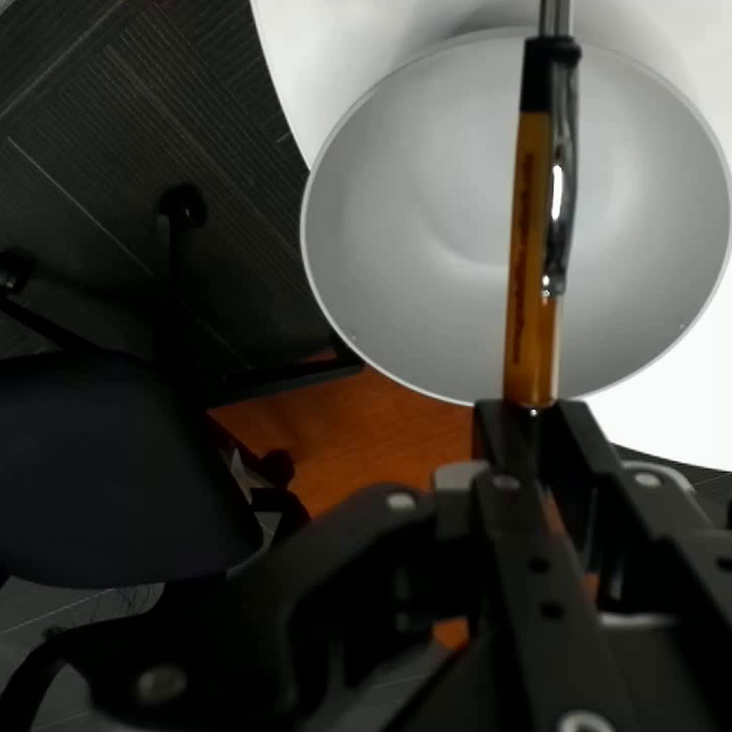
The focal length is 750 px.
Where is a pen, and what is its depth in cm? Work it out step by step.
Pixel: (533, 243)
Edge pixels: (513, 202), (574, 206)
Size in pixels = √((574 − 513)² + (206 − 202)²) = 61 px
Physical size ≈ 1.2 cm
Depth = focal length × physical size / size in pixels = 750 × 1.2 / 61 = 14.8 cm
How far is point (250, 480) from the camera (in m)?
1.457
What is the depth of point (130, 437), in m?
0.933
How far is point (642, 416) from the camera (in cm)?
44.9
